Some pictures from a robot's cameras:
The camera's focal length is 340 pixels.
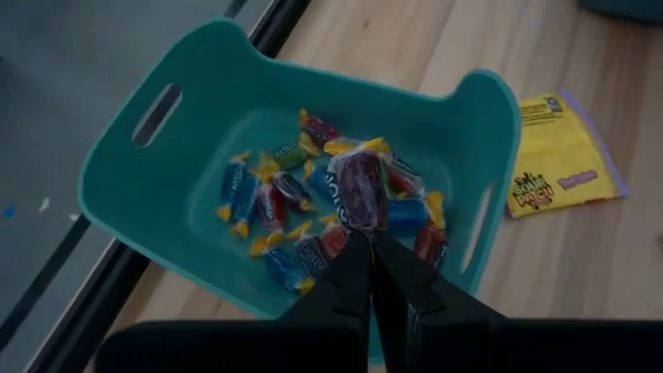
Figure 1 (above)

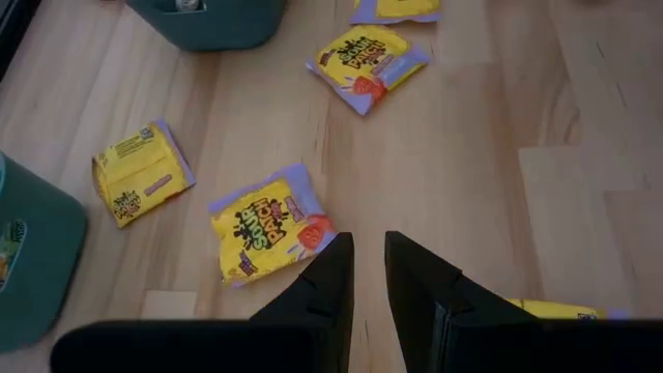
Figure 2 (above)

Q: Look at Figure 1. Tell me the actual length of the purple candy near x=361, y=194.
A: It comes to about 2.7 centimetres.
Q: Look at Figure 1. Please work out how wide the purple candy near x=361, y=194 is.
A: roughly 1.7 centimetres
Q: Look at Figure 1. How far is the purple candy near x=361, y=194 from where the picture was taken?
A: Somewhere near 10.5 centimetres.
